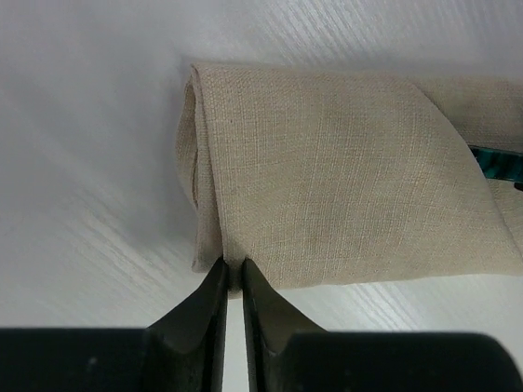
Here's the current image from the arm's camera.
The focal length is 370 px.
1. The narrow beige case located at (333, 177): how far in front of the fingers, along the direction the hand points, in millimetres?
22 millimeters
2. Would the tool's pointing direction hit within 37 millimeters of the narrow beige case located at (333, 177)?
no
